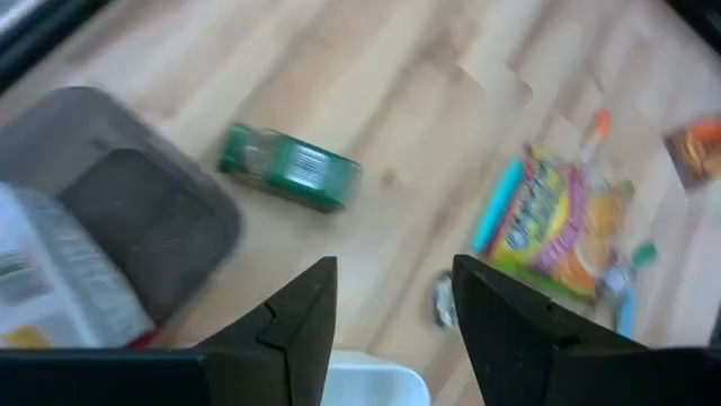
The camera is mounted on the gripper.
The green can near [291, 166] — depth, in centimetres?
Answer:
28 cm
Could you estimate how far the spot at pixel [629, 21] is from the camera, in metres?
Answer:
0.49 m
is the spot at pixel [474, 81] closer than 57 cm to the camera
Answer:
Yes
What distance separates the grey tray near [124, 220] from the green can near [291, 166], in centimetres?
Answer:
13 cm
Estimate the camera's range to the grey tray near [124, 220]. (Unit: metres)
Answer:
0.28 m
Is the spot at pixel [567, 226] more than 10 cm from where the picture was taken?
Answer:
Yes
